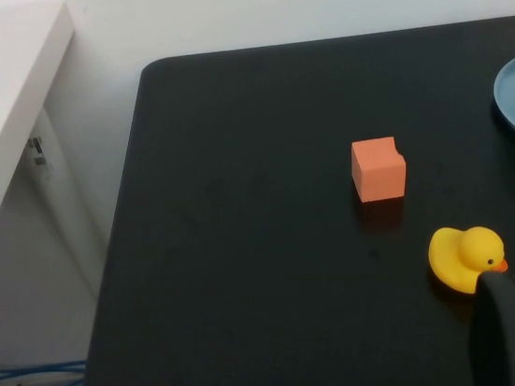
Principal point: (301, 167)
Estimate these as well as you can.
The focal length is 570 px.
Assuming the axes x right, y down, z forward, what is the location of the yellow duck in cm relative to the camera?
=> (11.5, 6.3, 41.2)
